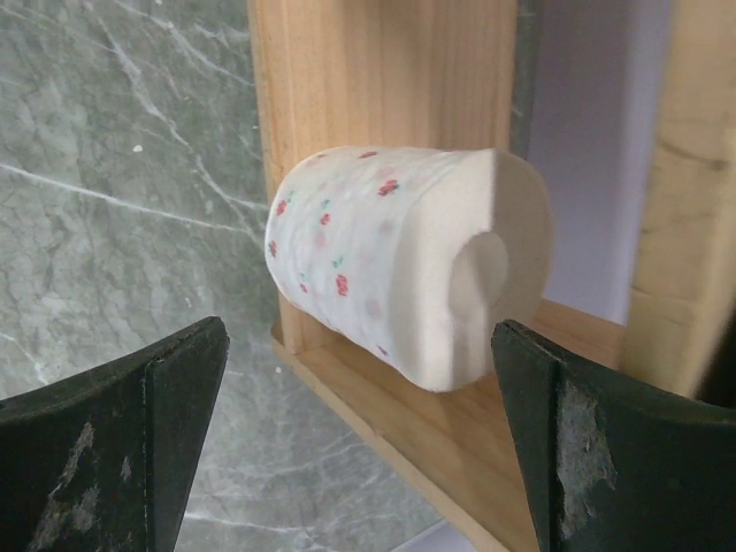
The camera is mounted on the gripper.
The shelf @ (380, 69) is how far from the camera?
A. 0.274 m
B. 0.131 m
A.
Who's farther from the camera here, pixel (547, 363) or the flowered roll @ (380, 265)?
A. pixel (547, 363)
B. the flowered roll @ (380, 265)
B.
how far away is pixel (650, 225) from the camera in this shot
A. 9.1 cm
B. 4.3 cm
A.
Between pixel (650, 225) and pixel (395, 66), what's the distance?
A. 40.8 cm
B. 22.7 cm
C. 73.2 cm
B.
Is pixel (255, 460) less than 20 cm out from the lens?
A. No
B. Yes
A.
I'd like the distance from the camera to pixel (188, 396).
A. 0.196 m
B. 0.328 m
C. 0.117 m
C.
